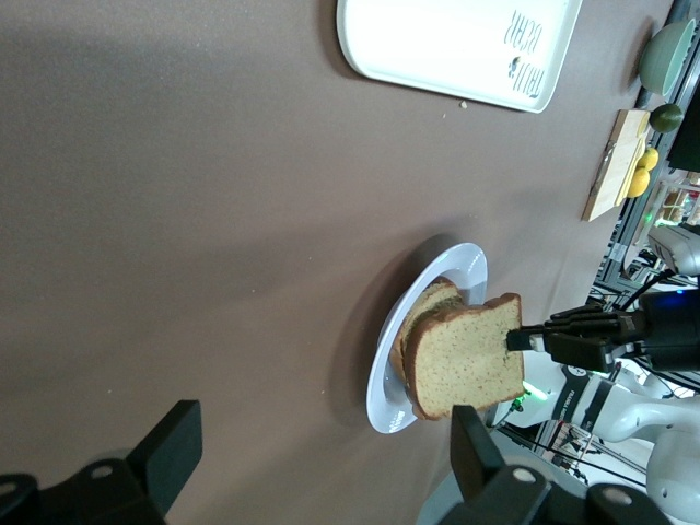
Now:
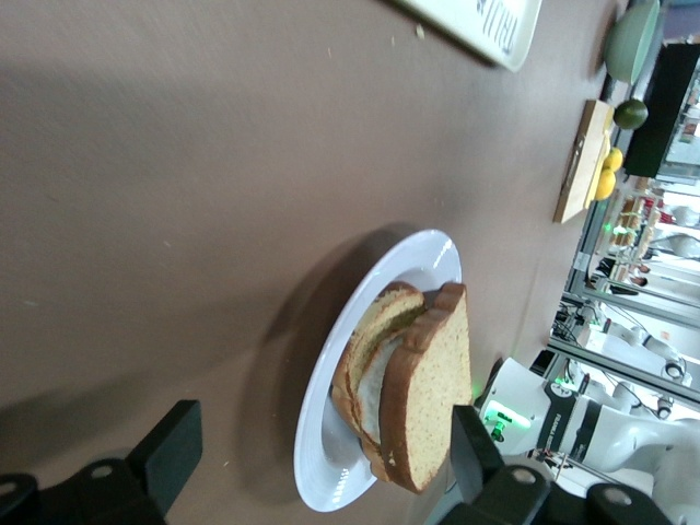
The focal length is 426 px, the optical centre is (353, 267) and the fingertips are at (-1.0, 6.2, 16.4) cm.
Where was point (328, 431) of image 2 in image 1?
[387, 379]
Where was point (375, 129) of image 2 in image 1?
[428, 175]
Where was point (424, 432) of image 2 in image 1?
[439, 378]
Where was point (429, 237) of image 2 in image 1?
[464, 248]
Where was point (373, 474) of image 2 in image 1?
[414, 414]
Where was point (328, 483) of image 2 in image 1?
[386, 415]
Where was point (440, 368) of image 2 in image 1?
[465, 342]
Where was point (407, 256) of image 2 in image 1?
[447, 262]
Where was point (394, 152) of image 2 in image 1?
[441, 187]
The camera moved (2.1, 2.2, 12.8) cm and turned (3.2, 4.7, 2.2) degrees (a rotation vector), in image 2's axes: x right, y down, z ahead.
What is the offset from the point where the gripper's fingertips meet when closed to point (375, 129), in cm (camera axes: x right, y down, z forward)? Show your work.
In image 1: (428, 175)
Lens distortion: small
Without the rotation = (428, 175) rotated by (-3.2, -4.7, -2.2) degrees = (389, 198)
Shift in y = 198 − 129 = 69 px
Pixels from centre = 198 − 267 = -69 px
Depth = (focal length × move down − pixels from centre × move ahead) / shift = (426 × 2.2 − (-69) × 12.8) / 69 = (937.2 − (-883.2)) / 69 = 1820.4 / 69 = 26.4 cm
Right of the camera = (x − centre x) × depth / focal length = (375 − 353) × 26.4 / 426 = 1.4 cm
Down from the camera = (y − centre y) × depth / focal length = (129 − 267) × 26.4 / 426 = -8.6 cm
From the fingertips = (right, down, depth) − fingertips = (1.4, -8.6, 26.4) − (-1.0, 6.2, 16.4) = (2.4, -14.8, 10.0) cm
If I closed now, would that point be between the fingertips? no
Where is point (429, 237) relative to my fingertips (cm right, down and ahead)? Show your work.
In image 1: (464, 248)
Lens distortion: small
Without the rotation = (464, 248) rotated by (-3.2, -4.7, -2.2) degrees = (427, 268)
Shift in y = 268 − 237 = 31 px
Pixels from centre = 268 − 267 = 1 px
Depth = (focal length × move down − pixels from centre × move ahead) / shift = (426 × 2.2 − 1 × 12.8) / 31 = (937.2 − 12.8) / 31 = 924.4 / 31 = 29.8 cm
Right of the camera = (x − centre x) × depth / focal length = (429 − 353) × 29.8 / 426 = 5.3 cm
Down from the camera = (y − centre y) × depth / focal length = (237 − 267) × 29.8 / 426 = -2.1 cm
From the fingertips = (right, down, depth) − fingertips = (5.3, -2.1, 29.8) − (-1.0, 6.2, 16.4) = (6.3, -8.3, 13.4) cm
If I closed now, would that point be between the fingertips? no
